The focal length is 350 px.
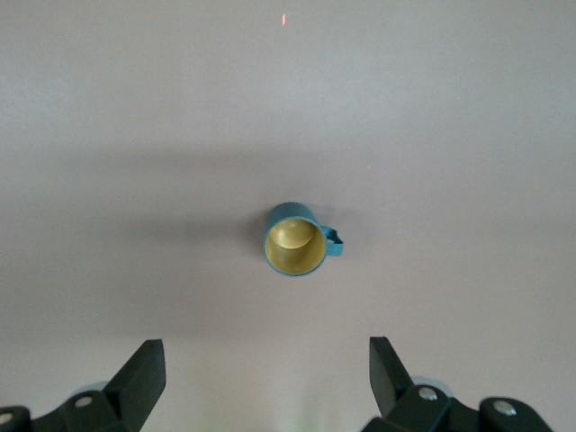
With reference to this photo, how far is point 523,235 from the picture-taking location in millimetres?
545

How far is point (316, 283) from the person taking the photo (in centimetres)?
55.9

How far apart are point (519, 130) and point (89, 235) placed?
0.657 m

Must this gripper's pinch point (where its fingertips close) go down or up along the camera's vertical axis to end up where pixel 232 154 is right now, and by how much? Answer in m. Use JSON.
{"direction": "up", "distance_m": 0.150}

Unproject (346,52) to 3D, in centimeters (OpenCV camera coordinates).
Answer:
(7.5, -22.1, 46.5)

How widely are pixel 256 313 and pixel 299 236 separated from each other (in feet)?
0.498

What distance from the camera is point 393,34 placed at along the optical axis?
1.511 feet

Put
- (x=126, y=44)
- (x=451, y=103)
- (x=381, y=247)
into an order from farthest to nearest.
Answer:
(x=381, y=247)
(x=451, y=103)
(x=126, y=44)

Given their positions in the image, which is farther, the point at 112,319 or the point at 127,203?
the point at 112,319

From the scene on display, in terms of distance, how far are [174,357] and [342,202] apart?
0.386 m

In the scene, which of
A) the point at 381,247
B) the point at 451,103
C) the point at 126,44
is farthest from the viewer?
the point at 381,247

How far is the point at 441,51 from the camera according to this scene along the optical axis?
0.468m

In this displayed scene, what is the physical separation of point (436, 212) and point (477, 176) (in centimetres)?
7.9

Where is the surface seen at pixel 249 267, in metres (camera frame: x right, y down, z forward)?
(-0.064, 0.079, 0.549)

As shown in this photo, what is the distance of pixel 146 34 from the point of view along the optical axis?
453 mm

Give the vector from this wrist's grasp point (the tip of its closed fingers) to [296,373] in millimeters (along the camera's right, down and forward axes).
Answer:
(22, 212, 441)

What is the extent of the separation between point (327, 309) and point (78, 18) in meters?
0.542

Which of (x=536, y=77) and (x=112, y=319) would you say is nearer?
(x=536, y=77)

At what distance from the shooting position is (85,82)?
18.36 inches

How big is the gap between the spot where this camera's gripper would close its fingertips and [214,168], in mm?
377

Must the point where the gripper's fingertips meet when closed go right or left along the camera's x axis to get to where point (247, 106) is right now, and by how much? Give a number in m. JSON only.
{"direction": "left", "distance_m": 0.049}

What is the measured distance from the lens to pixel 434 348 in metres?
0.598

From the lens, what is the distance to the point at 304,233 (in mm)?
529

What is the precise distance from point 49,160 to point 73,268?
0.551 feet

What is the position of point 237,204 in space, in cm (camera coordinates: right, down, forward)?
(-7.9, -1.9, 52.0)

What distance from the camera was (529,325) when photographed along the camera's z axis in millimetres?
590

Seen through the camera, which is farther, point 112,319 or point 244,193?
point 112,319
